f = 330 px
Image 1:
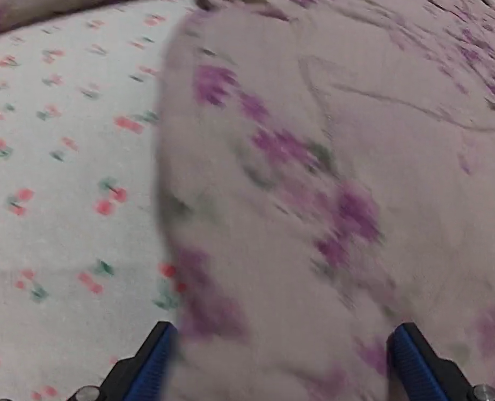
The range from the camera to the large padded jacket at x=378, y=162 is 120 mm.
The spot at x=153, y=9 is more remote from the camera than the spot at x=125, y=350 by 111 mm.
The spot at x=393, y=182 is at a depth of 117 mm.
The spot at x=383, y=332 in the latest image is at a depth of 93 mm.
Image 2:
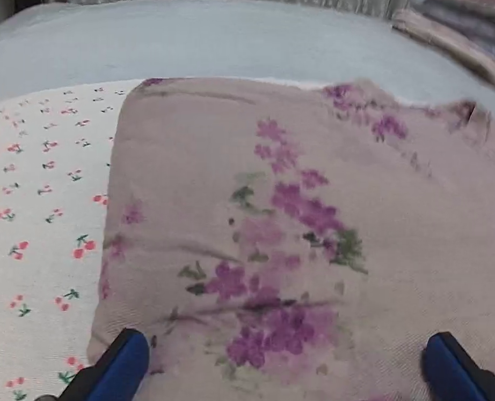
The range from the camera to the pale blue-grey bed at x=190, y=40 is 472 mm.
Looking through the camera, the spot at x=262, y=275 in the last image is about 104 mm away.
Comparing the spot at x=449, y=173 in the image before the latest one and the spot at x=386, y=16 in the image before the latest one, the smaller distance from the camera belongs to the spot at x=449, y=173 in the image before the latest one.
